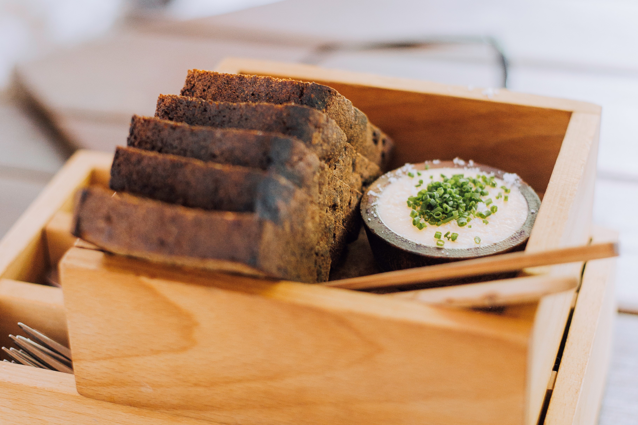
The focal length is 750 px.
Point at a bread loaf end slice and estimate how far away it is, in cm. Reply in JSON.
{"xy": [207, 234], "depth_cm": 25.8}
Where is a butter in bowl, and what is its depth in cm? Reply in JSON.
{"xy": [446, 213], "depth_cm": 32.6}
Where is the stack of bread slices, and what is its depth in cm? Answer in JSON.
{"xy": [240, 179], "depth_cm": 26.8}
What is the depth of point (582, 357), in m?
0.334
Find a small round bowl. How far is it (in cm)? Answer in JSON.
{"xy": [431, 255], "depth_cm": 30.8}
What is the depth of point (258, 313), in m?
0.269
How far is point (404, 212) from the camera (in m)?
0.338
